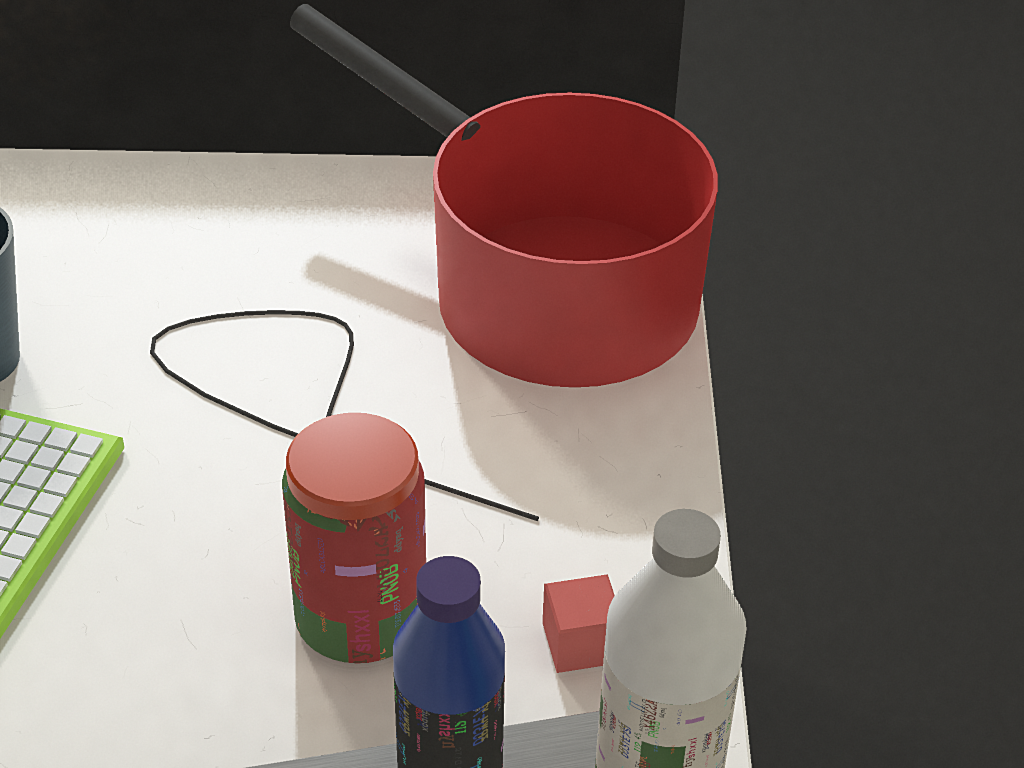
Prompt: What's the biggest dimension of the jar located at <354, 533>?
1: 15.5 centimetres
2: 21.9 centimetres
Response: 1

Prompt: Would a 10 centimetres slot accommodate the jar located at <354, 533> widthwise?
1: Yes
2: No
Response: 1

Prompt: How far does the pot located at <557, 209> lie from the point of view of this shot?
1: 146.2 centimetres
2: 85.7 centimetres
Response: 1

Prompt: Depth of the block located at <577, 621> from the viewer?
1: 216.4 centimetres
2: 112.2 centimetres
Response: 2

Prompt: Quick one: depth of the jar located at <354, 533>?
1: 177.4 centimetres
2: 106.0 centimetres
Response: 2

